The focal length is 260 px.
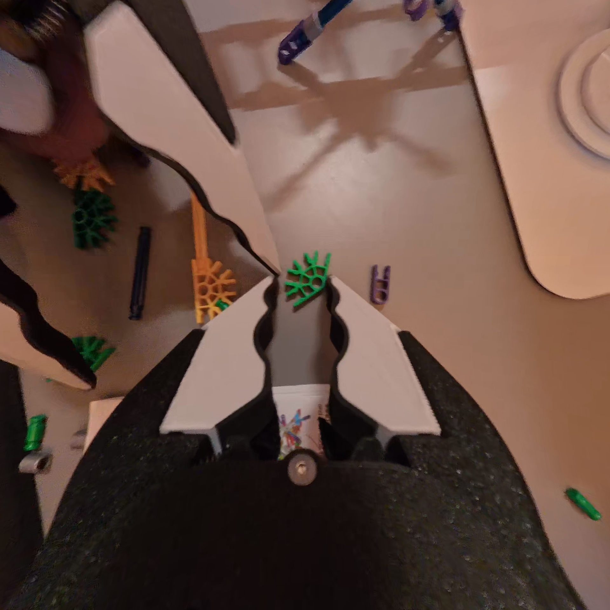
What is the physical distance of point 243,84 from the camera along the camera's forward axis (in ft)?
0.533

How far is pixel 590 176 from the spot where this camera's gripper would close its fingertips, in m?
0.186

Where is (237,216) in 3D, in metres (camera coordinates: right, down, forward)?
(-0.028, -0.037, 0.107)

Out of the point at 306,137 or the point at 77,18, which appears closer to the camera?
the point at 77,18

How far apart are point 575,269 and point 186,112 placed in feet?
0.711

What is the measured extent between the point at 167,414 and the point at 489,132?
225 millimetres

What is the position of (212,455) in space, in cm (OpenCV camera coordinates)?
(-2.3, 3.6, 6.2)

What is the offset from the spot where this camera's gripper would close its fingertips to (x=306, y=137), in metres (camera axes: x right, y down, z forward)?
(0.000, -0.091, 0.008)

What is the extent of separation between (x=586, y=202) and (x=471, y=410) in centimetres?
18.0

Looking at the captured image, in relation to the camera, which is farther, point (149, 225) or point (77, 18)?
point (149, 225)

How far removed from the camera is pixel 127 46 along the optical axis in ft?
0.225

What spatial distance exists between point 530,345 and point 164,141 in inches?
8.23

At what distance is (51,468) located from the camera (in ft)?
0.481

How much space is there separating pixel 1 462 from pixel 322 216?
22.3 cm

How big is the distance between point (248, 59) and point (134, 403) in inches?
8.14

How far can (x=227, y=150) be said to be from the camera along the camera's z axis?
0.093 metres

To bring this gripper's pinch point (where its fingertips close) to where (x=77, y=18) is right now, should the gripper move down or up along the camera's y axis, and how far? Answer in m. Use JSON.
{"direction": "up", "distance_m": 0.056}

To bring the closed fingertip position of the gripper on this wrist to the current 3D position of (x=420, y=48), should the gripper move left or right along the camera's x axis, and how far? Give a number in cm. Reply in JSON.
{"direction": "right", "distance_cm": 7.4}

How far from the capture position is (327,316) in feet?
0.507

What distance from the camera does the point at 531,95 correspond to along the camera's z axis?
0.523ft

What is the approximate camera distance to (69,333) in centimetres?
15.2

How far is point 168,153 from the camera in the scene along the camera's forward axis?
8.5 centimetres

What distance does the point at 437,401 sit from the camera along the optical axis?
69mm

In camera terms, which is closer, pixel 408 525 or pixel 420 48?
pixel 408 525

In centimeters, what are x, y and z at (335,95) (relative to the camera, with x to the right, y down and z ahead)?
(1.9, -13.3, 16.2)
